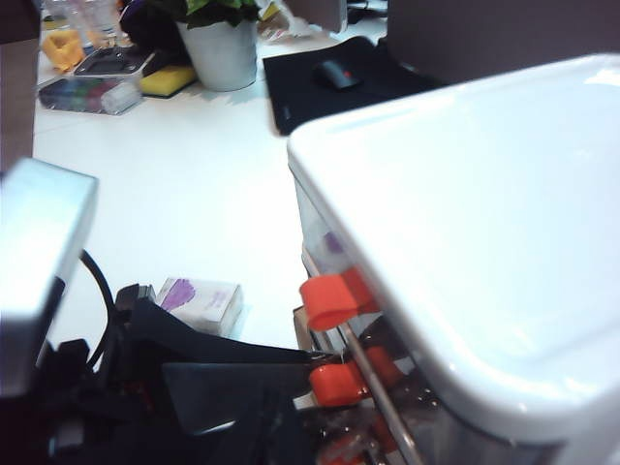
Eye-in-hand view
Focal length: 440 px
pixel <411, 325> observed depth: 0.093 metres
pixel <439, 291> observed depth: 0.098 metres
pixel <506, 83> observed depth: 0.183 metres
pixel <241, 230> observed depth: 0.526 metres
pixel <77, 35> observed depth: 1.081 metres
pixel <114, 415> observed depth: 0.154 metres
